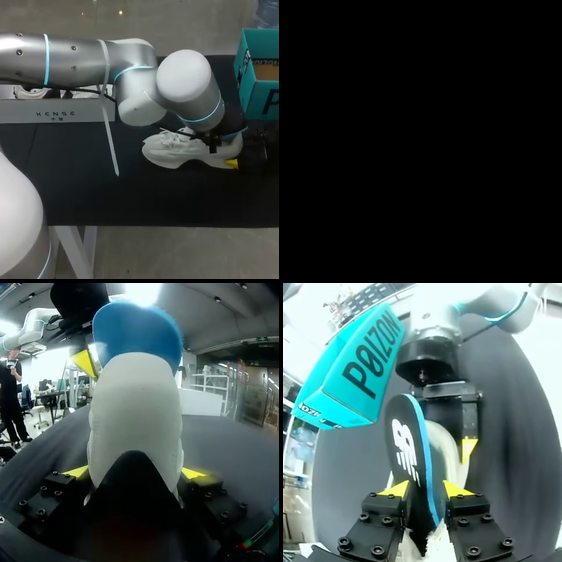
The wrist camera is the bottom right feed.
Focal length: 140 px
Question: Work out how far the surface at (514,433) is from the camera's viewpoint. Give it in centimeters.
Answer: The surface at (514,433) sits about 18.8 centimeters away.

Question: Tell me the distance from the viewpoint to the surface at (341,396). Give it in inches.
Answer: About 9.1 inches.

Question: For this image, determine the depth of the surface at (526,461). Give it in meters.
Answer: Maybe 0.164 meters.

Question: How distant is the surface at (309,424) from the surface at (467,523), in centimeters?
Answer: Roughly 271.0 centimeters in a straight line.

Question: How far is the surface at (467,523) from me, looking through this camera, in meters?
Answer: I'd say 0.056 meters.

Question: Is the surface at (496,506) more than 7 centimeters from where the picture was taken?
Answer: Yes.

